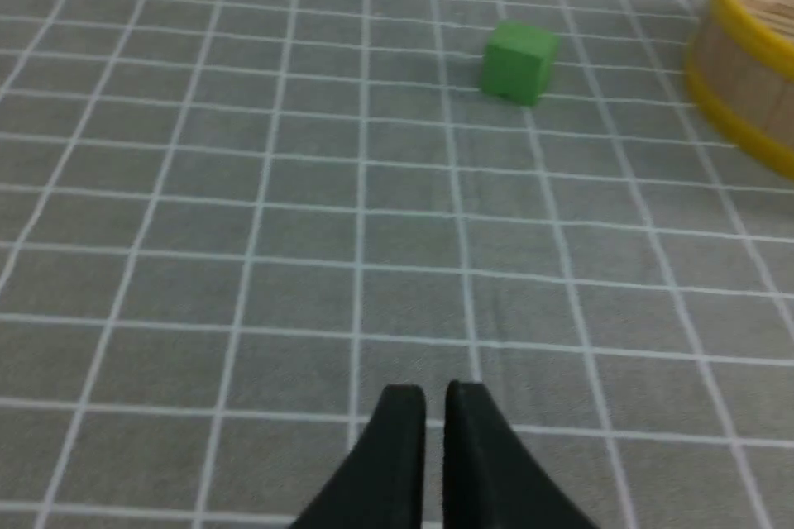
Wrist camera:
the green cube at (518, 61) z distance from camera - 0.41m.
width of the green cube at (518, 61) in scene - 0.04m.
